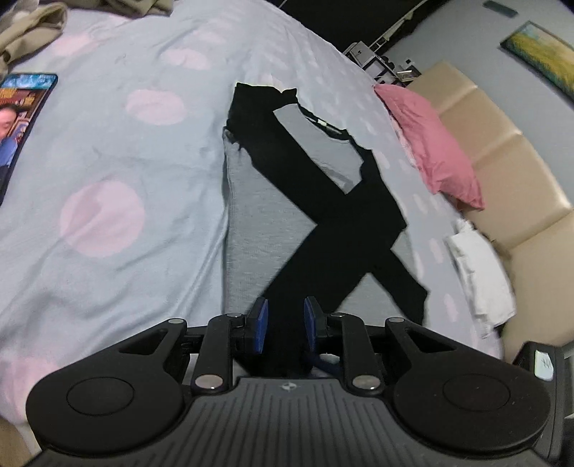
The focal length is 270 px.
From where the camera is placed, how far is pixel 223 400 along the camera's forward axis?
52mm

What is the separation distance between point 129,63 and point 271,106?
21.8 cm

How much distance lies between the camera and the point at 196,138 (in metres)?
0.26

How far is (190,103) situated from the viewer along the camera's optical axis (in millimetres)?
273

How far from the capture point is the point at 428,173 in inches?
33.97

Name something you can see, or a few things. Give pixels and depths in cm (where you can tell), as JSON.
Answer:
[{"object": "white folded cloth", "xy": [481, 273], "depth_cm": 63.8}, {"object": "pink pillow", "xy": [434, 144], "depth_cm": 89.2}, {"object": "bedsheet", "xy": [108, 187], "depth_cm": 17.4}, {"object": "lit tablet", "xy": [22, 115]}, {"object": "beige padded headboard", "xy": [509, 180], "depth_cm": 87.6}]

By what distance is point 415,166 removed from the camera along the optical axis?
2.800 ft

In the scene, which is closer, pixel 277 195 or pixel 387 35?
pixel 277 195

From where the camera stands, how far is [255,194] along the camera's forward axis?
26.6 cm

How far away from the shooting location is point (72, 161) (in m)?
0.16

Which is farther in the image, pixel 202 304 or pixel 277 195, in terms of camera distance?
pixel 277 195

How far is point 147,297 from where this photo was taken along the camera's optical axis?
0.16 m

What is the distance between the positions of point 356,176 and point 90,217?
407mm

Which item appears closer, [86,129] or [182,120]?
[86,129]

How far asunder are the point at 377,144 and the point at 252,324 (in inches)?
27.09

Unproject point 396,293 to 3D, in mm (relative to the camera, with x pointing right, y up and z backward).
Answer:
(155, -76, -355)

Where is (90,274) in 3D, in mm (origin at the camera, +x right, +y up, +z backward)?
(-130, -22, -141)

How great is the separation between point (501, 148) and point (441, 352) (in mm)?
1388
